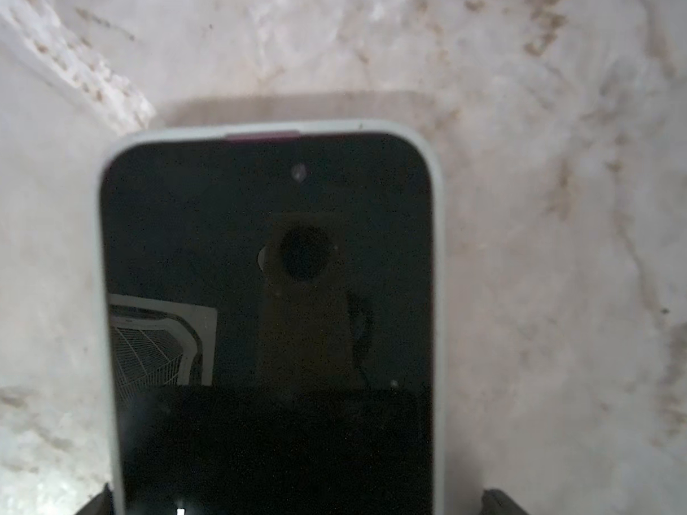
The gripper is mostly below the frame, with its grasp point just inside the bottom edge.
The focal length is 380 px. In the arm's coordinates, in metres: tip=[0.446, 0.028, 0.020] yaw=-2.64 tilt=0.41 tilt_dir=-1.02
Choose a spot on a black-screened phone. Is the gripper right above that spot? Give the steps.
Black-screened phone: at (271, 311)
Spot straight below the gripper: (296, 511)
Offset right in the picture ~ -0.005 m
Offset up in the picture ~ 0.047 m
Picture right, in the arm's axes = (cos(yaw), sin(yaw)) = (cos(-2.64), sin(-2.64)) = (-0.877, -0.481)
Picture up, in the arm's axes = (-sin(yaw), cos(yaw)) = (0.481, -0.877)
Move = offset right * picture right + offset up * picture up = -0.005 * (-0.877, -0.481) + 0.047 * (0.481, -0.877) = (0.027, -0.039) m
Target = tip + move = (0.446, 0.028) + (0.027, -0.039) = (0.473, -0.011) m
Distance to move = sqrt(0.027**2 + (-0.039)**2) = 0.047 m
Lined up (within 0.02 m)? 0.047 >= 0.02, so no
